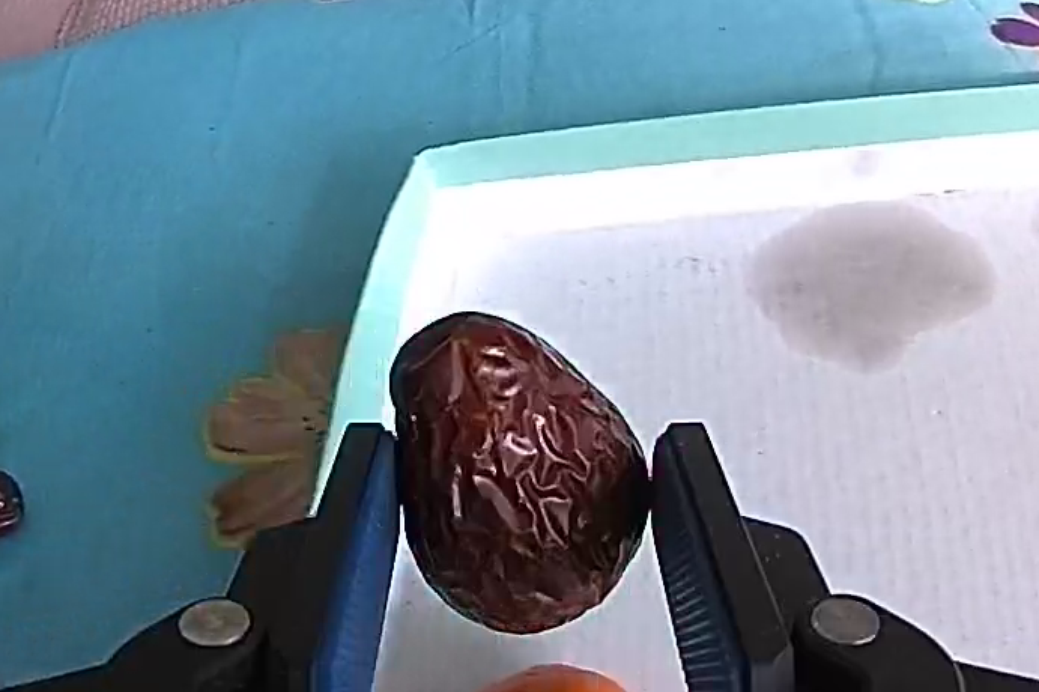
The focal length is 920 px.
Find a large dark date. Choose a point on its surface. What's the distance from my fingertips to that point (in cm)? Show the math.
Where the fingertips would meet: pixel (523, 467), depth ≈ 12.9 cm
Large dark date: pixel (524, 485), depth ≈ 11.0 cm
Forward = object depth − fingertip depth = 11.0 − 12.9 = -1.9 cm
Right of the fingertips ≈ 0.0 cm
Down from the fingertips ≈ -0.3 cm
Distance = √(forward² + right² + down²) = √((-1.9)² + 0.0² + (-0.3)²) = 1.9 cm
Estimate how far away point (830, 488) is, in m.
0.180
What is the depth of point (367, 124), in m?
0.306
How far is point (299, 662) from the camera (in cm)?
7.1
